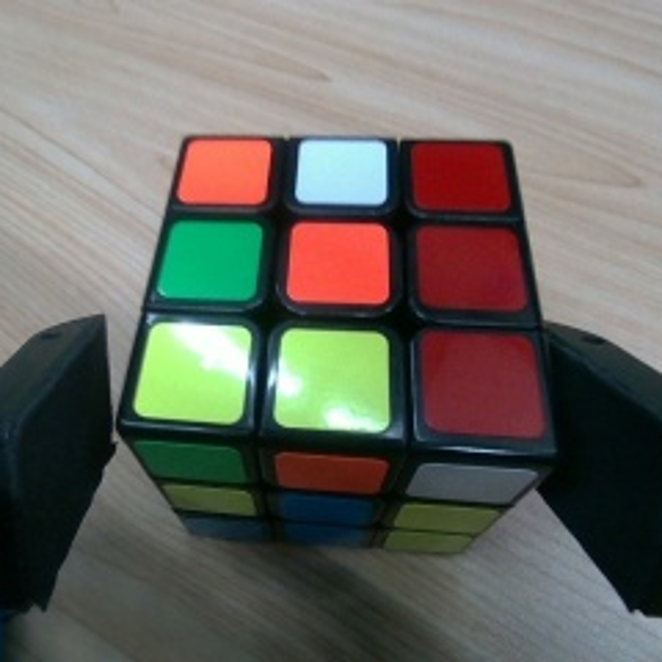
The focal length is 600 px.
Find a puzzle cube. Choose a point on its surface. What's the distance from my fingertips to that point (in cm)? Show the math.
Where the fingertips would meet: pixel (297, 365), depth: about 11.2 cm
Puzzle cube: pixel (335, 412), depth: about 6.5 cm
Ahead = object depth - fingertip depth = 6.5 - 11.2 = -4.7 cm
Right of the fingertips: about 0.0 cm
Down from the fingertips: about 0.2 cm
Distance = sqrt(ahead^2 + right^2 + down^2) = sqrt((-4.7)^2 + 0.0^2 + 0.2^2) = 4.7 cm
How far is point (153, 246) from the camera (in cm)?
16.5
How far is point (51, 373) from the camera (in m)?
0.077
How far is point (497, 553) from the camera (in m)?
0.117
